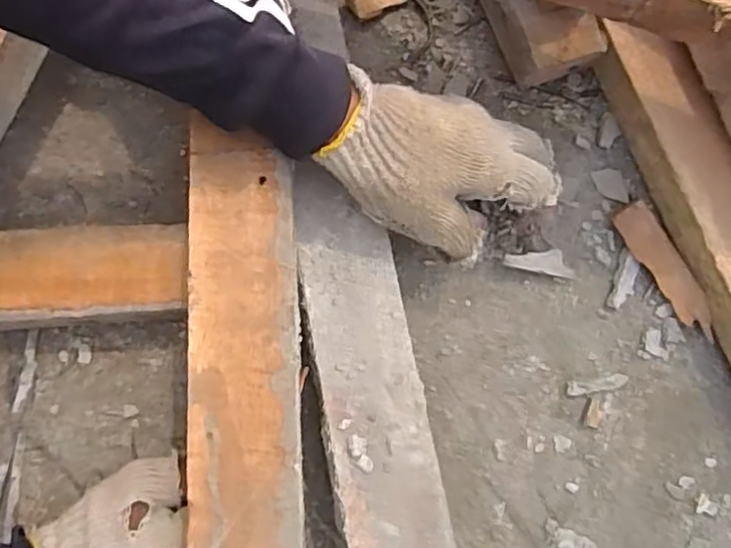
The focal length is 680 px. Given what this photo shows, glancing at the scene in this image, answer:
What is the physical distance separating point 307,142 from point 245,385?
0.133 meters

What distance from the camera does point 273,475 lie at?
353mm

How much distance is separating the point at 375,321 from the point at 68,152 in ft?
0.840

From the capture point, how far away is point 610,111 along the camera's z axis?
1.626 feet

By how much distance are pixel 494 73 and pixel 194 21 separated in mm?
270

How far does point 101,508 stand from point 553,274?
12.47 inches

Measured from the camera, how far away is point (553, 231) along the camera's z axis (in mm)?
486

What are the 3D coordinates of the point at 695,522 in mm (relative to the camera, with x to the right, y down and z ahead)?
(213, 160, 452)

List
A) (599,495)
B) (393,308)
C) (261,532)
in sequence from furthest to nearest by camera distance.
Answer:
1. (599,495)
2. (393,308)
3. (261,532)

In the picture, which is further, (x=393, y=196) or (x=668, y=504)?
(x=668, y=504)

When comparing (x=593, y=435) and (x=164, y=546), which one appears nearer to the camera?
(x=164, y=546)

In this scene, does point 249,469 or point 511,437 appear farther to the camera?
point 511,437

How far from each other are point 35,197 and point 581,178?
387 mm

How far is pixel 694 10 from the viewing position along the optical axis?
32.7cm

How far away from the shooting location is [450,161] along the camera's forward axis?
1.211ft

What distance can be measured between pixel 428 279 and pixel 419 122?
0.449 feet

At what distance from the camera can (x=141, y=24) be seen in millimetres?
292

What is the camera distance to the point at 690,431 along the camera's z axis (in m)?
0.465

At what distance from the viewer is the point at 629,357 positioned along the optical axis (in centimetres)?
46.9

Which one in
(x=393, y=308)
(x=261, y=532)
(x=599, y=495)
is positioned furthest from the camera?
(x=599, y=495)

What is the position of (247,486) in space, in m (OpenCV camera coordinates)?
(-0.060, 0.108, 0.352)

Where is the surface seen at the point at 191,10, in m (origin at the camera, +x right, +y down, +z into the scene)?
(-0.078, -0.118, 0.301)

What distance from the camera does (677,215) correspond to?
464 millimetres
